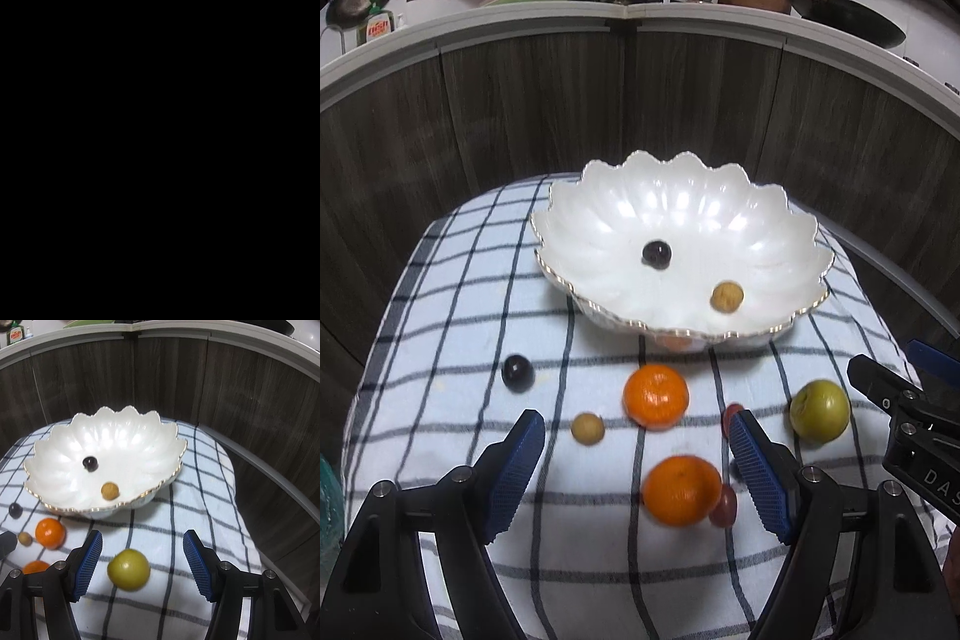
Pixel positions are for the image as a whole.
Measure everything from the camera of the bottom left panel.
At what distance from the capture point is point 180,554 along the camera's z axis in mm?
196

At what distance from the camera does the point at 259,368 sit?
30.6 cm

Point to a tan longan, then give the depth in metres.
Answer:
(109, 491), 0.239 metres

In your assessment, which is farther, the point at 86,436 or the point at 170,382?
the point at 170,382

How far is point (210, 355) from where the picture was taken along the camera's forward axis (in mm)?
383

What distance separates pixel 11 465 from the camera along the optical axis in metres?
0.291

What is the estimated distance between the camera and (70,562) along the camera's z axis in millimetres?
73

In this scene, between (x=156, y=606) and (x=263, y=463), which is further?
(x=263, y=463)

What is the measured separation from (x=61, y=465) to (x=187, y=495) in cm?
24.9

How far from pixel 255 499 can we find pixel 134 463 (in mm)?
450

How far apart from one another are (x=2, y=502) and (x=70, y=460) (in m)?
0.177

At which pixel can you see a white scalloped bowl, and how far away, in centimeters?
(54, 464), 27.7 centimeters

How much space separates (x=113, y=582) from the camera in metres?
0.147

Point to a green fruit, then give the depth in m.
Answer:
(129, 569), 0.144 m

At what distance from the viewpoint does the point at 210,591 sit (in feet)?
0.210

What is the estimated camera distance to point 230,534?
0.215 metres

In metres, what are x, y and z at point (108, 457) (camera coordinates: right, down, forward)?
(-0.102, -0.045, 0.320)

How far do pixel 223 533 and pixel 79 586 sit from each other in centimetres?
20.5

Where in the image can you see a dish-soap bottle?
(15, 333)

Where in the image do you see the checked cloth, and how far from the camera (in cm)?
(207, 491), 27.7 cm

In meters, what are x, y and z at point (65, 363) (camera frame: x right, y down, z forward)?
(-0.335, -0.446, 0.429)

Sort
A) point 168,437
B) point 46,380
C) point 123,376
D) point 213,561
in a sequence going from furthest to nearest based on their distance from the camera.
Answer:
point 123,376 > point 46,380 > point 168,437 > point 213,561

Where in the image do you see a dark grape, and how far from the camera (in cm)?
(90,463), 27.6 cm
